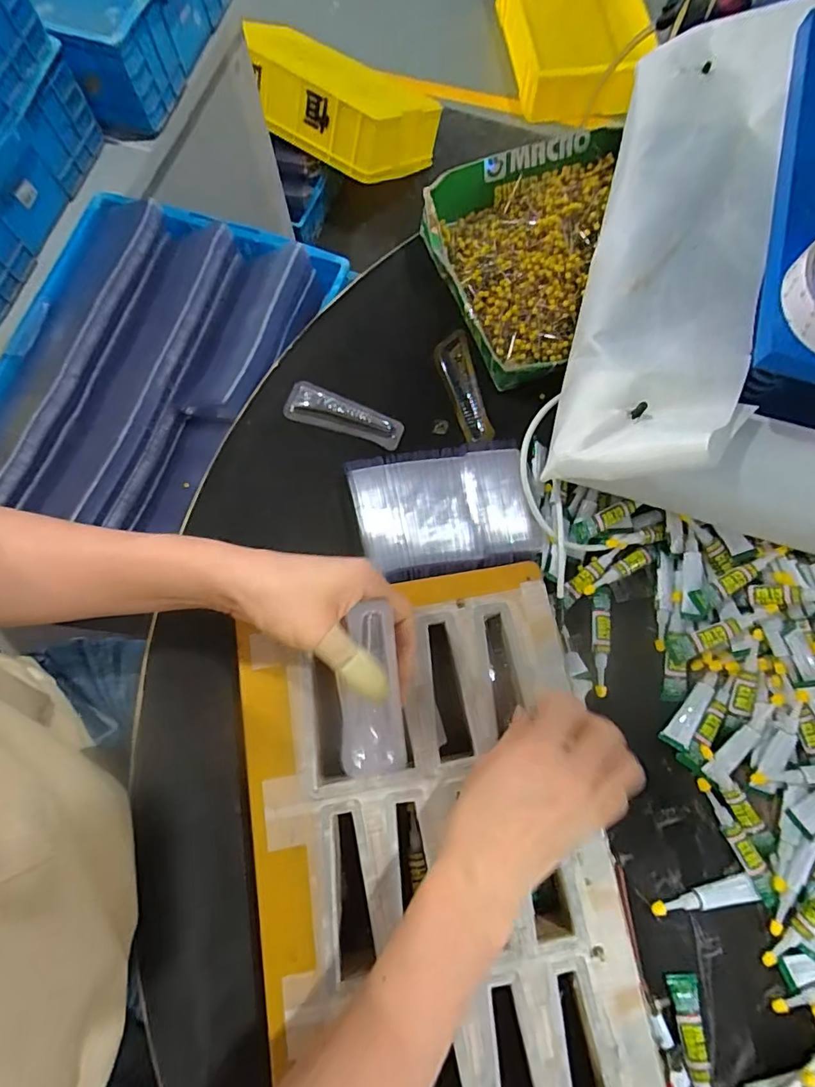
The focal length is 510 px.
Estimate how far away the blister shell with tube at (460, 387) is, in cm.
44.0
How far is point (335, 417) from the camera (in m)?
0.430
